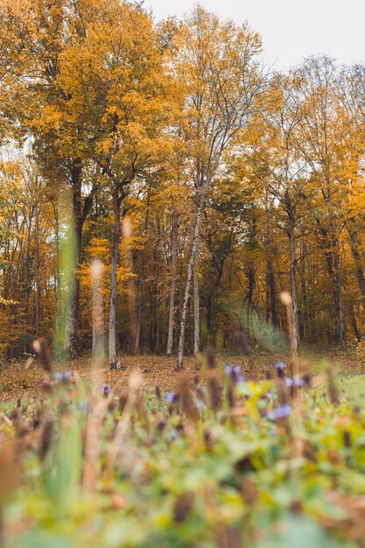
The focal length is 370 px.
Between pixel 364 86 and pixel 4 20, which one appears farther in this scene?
pixel 364 86

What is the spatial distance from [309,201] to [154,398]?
12.5 meters

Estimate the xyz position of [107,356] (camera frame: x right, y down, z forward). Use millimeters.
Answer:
(-3888, 4272, 19359)

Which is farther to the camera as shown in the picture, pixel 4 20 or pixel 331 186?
pixel 331 186

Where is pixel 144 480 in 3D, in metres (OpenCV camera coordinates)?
(-0.13, 0.71, 1.29)

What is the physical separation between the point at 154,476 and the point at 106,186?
16.7 metres

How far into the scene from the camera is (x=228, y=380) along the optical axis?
6.44 feet

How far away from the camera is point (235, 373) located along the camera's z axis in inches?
85.6

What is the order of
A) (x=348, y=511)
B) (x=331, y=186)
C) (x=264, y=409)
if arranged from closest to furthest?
1. (x=348, y=511)
2. (x=264, y=409)
3. (x=331, y=186)

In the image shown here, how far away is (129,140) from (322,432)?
13507mm

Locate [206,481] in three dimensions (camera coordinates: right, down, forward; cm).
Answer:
(7, 62, 112)

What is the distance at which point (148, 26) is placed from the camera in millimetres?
14242

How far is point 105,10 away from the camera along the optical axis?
50.7ft

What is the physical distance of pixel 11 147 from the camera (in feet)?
75.2

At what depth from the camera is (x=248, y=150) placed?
16.4 m

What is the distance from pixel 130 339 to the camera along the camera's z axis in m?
27.1

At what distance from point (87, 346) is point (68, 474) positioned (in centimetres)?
2960

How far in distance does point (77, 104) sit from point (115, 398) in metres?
14.4

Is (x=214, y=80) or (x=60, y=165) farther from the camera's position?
(x=60, y=165)

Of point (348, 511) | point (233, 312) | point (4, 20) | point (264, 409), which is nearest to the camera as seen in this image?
point (348, 511)

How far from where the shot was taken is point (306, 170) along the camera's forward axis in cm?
1647

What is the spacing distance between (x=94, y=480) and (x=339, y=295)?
22093 mm

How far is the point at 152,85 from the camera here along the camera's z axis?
46.9 ft
